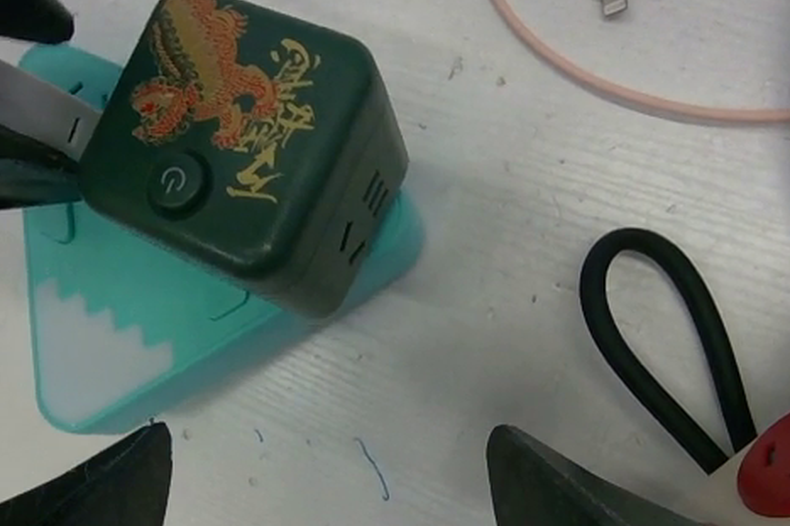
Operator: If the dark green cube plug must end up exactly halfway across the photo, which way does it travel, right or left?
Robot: right
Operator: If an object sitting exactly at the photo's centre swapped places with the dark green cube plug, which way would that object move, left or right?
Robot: left
